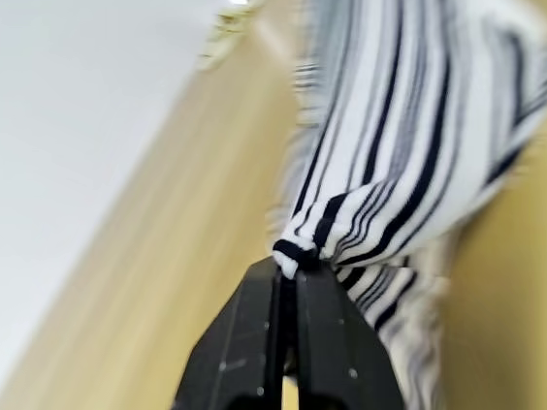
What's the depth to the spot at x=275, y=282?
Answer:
0.074 m.
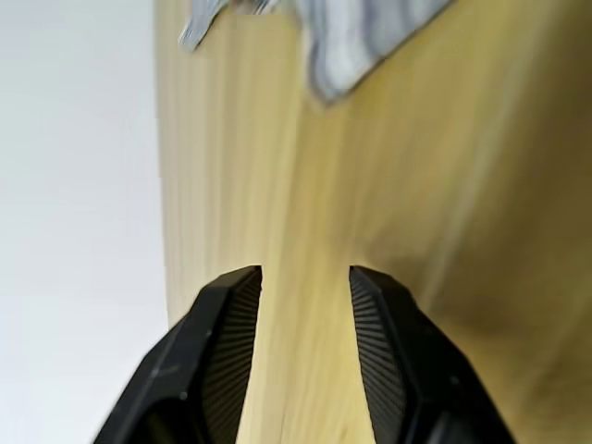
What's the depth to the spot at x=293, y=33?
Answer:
0.139 m.
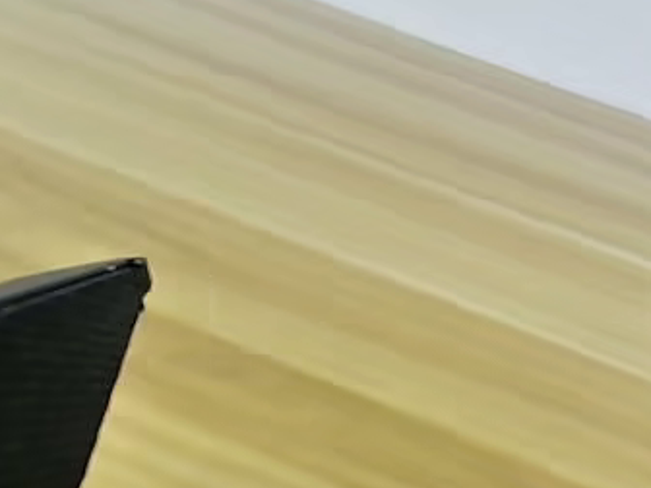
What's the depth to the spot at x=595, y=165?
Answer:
0.431 m.
